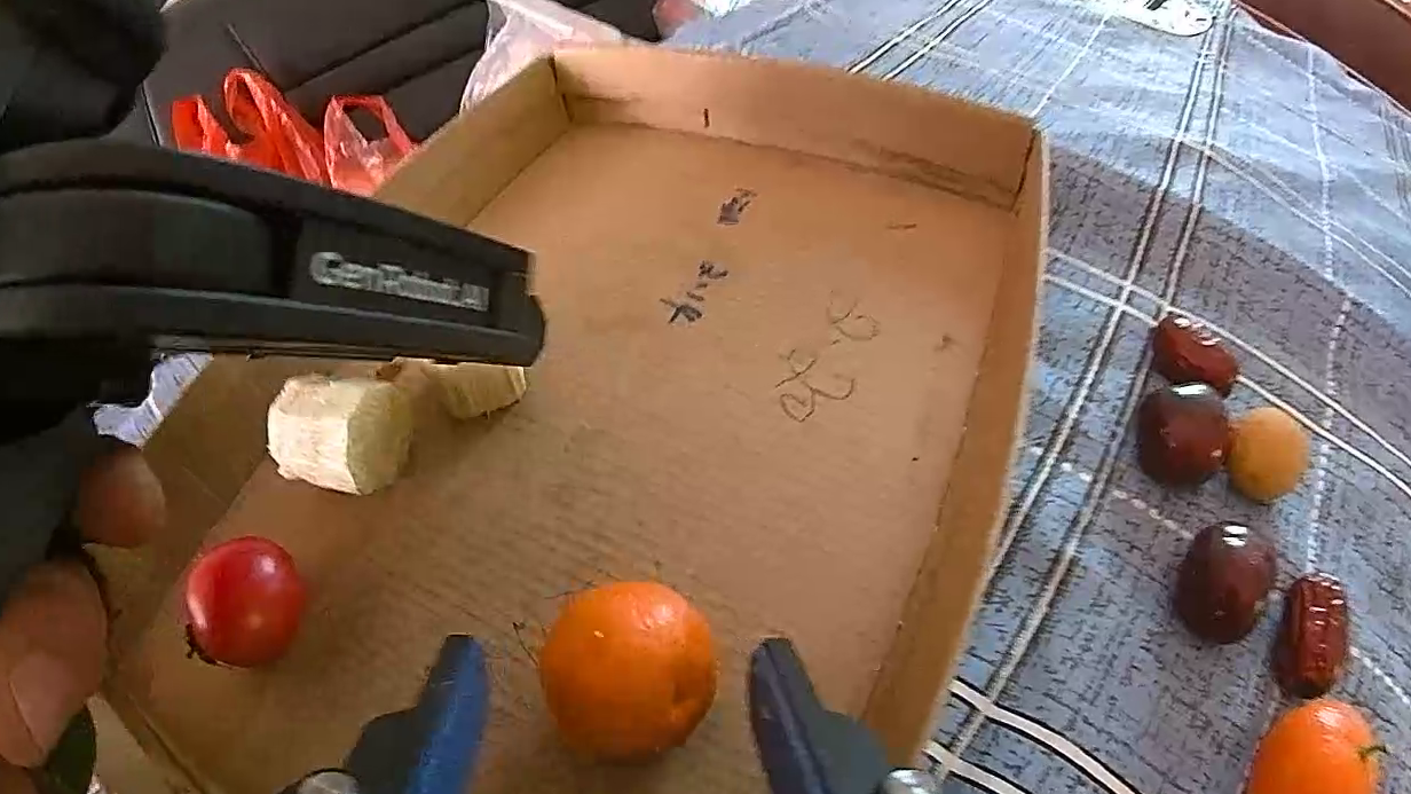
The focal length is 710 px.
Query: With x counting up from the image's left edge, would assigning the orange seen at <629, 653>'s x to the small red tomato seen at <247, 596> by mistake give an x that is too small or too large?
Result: Too large
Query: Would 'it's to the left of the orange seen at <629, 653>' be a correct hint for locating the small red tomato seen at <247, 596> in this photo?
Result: Yes
